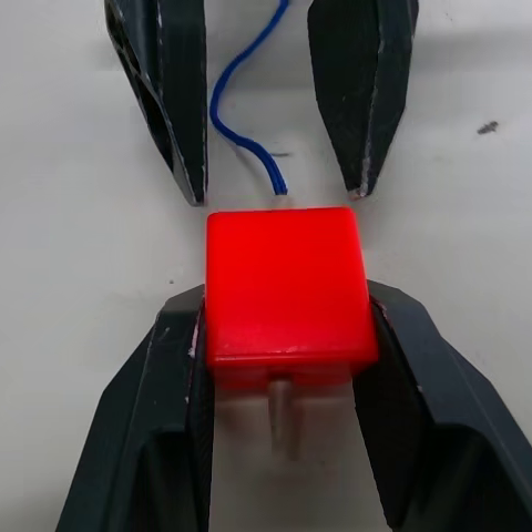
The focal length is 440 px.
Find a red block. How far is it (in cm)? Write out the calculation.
Pixel: (288, 313)
Endpoints: (206, 301), (366, 294)
Apparent size = √((366 − 206)² + (301 − 294)²) = 160 px
True size ≈ 2.8 cm
Distance = focal length × true size ÷ apparent size = 440 × 2.8 ÷ 160 = 7.7 cm
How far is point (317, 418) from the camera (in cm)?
9.1
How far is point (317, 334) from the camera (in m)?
0.072
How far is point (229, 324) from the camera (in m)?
0.074
